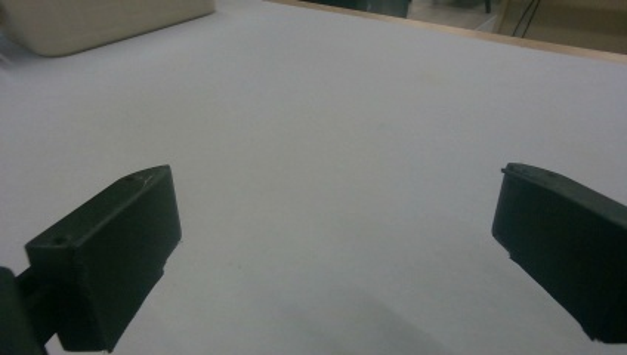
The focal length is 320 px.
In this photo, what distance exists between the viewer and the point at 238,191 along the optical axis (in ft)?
0.618

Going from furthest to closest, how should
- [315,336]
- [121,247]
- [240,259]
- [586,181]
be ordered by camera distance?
[586,181] → [240,259] → [315,336] → [121,247]

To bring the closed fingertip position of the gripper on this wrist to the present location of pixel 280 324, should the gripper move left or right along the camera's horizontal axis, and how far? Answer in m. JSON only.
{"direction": "left", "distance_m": 0.022}

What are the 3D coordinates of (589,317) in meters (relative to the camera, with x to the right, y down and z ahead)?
(0.054, 0.027, 0.062)

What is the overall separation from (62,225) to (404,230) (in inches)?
5.48

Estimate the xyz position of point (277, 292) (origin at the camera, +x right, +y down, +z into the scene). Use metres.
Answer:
(-0.015, 0.050, 0.139)

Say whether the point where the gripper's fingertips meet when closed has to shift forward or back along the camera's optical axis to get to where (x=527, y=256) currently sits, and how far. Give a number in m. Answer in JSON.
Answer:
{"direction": "back", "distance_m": 0.039}

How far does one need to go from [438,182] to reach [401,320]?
0.090 meters

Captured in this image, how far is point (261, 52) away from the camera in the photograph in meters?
0.361

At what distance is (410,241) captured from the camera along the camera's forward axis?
0.156 m

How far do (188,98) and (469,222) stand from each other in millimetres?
240

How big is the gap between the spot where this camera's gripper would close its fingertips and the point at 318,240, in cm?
5.3

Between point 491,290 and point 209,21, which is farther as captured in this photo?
point 209,21

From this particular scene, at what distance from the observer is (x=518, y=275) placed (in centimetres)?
14.0

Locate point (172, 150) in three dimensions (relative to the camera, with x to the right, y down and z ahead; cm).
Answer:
(-9.8, -1.9, 22.2)

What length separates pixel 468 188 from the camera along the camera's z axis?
183 millimetres

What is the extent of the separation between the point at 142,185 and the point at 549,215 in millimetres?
91

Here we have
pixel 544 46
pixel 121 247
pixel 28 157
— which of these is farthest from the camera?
pixel 544 46

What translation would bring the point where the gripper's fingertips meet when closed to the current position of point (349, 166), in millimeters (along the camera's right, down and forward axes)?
(14, -13, 90)

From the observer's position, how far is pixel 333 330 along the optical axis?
125 millimetres

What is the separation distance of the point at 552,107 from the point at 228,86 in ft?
0.887

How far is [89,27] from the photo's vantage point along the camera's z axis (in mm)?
365

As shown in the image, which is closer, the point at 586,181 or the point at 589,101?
the point at 586,181

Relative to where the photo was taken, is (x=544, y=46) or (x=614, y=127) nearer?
(x=614, y=127)

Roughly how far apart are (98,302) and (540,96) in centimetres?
31.9

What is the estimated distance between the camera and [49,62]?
35.0 centimetres

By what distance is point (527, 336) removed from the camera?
4.74 inches
